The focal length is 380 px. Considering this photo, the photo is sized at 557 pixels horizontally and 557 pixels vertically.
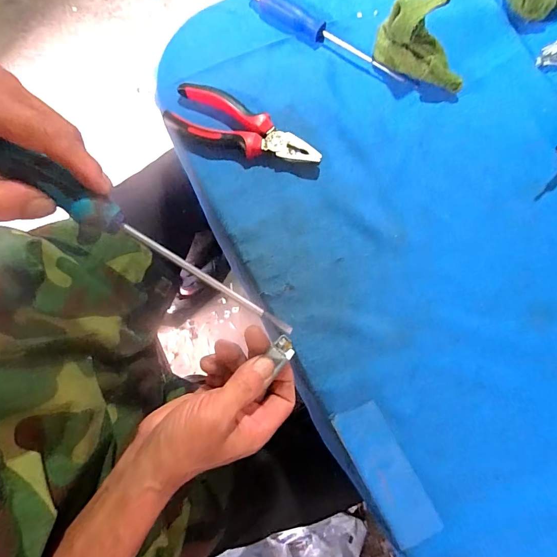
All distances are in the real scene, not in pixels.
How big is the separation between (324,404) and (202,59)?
0.366 metres

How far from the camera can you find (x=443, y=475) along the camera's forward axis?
1.065 feet

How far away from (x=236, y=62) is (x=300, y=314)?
0.273 m

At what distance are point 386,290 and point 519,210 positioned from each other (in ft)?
0.507

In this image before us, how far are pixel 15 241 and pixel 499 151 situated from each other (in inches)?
20.58

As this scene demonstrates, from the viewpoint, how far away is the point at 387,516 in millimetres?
323

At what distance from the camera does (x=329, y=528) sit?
869 mm

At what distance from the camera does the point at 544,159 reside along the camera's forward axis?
377 millimetres

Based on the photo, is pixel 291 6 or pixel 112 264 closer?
pixel 291 6

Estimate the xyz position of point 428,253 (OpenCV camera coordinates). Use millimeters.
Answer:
(142, -24, 361)

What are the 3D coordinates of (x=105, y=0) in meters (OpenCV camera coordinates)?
(-0.546, -0.876, 1.163)

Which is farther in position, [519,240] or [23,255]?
[23,255]

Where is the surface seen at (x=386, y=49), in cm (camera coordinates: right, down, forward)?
(10.9, -23.2, 38.1)

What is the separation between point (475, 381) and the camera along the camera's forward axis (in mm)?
337

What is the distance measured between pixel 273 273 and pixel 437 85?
255mm

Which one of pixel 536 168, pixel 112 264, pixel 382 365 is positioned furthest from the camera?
pixel 112 264

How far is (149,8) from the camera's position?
1156mm

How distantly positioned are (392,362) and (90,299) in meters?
0.339

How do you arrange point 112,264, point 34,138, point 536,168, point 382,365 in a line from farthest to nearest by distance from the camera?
point 112,264 > point 536,168 > point 382,365 > point 34,138

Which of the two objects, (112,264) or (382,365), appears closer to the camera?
(382,365)

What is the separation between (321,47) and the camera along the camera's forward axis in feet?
1.301

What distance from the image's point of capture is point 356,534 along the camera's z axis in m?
0.865

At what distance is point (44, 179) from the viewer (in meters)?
0.239
